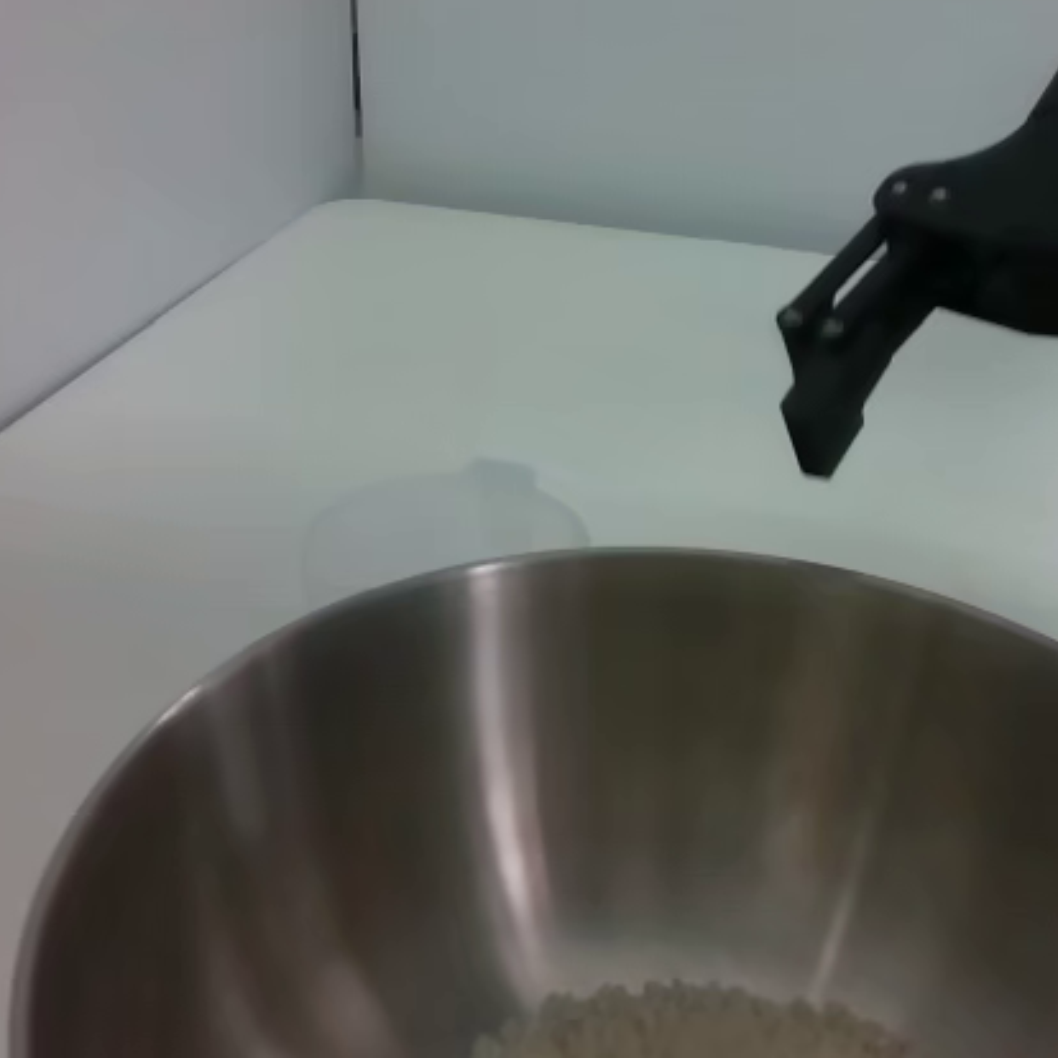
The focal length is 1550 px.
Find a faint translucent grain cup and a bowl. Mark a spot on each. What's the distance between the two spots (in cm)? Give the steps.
Faint translucent grain cup: pixel (448, 535), depth: about 53.1 cm
Bowl: pixel (614, 803), depth: about 35.4 cm
Offset in the image plane: about 6.9 cm
Depth offset = 53.1 - 35.4 = 17.7 cm
Straight-line distance = sqrt(offset in the image plane^2 + depth offset^2) = sqrt(6.9^2 + 17.7^2) = 19.0 cm
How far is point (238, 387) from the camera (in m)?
0.629
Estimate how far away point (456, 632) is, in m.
0.339
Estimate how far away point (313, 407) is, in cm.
61.4
